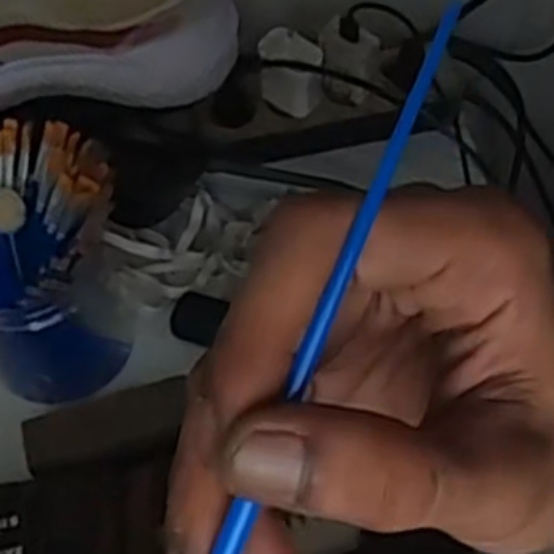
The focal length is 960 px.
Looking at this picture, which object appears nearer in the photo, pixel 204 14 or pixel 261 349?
pixel 261 349

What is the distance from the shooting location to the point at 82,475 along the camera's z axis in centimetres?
54.0

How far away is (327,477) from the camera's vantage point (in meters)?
0.17

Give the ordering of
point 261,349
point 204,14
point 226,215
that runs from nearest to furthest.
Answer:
point 261,349 → point 204,14 → point 226,215

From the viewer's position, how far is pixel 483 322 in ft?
0.66

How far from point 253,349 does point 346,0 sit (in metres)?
0.65

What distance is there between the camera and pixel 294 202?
0.608 ft

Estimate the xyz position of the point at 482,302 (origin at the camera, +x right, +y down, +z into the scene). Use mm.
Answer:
(43, 5, 199)

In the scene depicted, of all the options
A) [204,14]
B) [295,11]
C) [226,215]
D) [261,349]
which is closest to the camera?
[261,349]

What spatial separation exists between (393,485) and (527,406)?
0.155ft

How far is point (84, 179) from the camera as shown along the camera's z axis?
53.4 cm

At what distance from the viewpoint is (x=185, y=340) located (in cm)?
62.5

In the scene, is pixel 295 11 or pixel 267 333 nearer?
pixel 267 333

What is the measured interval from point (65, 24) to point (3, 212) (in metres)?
0.13

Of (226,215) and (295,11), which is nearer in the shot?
(226,215)

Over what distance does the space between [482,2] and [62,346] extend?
430 millimetres

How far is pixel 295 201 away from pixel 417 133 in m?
0.54

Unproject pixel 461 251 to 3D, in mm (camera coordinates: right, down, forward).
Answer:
(38, -5, 193)

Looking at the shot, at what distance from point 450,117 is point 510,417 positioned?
1.731 feet

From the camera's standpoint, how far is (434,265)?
0.19 metres

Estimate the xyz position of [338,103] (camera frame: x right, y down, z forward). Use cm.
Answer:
(4.6, -12.7, 70.5)

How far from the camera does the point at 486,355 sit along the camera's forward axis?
0.20 metres

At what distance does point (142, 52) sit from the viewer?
62.8 centimetres
